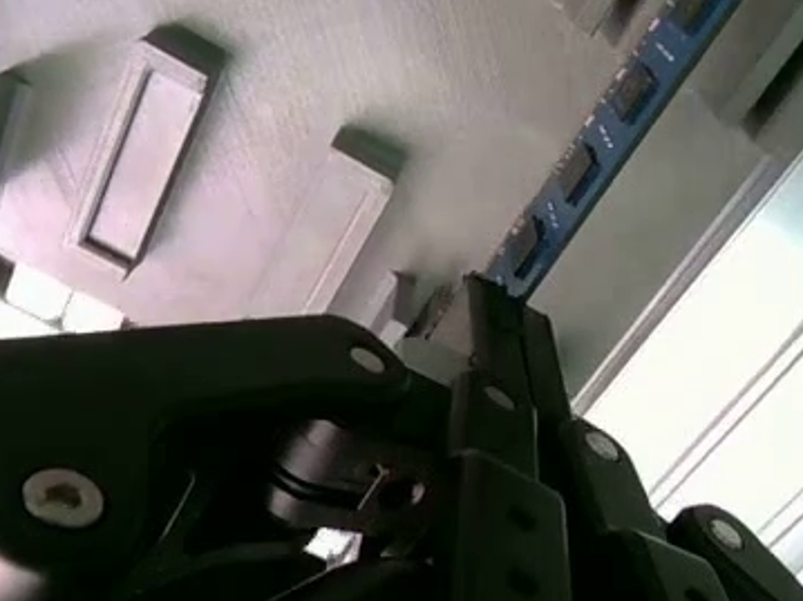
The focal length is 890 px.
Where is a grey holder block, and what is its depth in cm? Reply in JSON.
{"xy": [173, 70], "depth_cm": 19.4}
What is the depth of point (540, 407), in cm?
13.1
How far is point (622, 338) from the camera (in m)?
0.238
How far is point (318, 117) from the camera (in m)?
0.209
